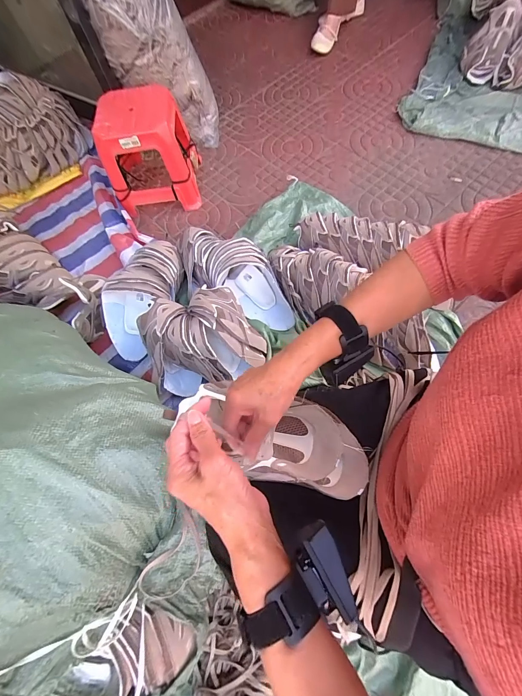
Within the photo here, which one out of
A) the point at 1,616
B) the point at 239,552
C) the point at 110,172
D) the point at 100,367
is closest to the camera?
the point at 239,552

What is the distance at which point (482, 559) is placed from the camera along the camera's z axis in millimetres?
176

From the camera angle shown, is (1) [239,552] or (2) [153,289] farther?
(2) [153,289]

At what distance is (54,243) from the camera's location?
1060 mm

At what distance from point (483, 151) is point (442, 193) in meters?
0.258

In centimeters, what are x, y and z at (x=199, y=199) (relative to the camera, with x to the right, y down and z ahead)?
(-22.5, -53.9, 109.8)

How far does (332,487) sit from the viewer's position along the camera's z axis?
394mm

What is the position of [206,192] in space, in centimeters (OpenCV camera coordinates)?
(-20.3, -57.7, 112.2)

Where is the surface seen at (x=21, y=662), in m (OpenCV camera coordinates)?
(-0.331, 0.434, 0.418)

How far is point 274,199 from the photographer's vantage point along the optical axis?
1.068 metres

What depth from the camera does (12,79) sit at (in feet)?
3.489

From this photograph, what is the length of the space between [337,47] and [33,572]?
201.8 cm

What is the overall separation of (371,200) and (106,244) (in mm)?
941

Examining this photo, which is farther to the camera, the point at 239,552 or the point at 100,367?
the point at 100,367

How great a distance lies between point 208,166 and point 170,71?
0.950 ft

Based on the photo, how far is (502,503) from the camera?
174mm

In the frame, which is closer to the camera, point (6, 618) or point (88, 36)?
point (6, 618)

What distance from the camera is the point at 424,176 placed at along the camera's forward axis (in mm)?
1083

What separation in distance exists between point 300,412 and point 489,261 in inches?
10.48

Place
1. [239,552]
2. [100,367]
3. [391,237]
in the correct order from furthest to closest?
[391,237] > [100,367] > [239,552]

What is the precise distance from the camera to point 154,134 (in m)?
0.862

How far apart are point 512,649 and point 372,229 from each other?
0.866m

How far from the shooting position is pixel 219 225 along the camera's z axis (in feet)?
3.496
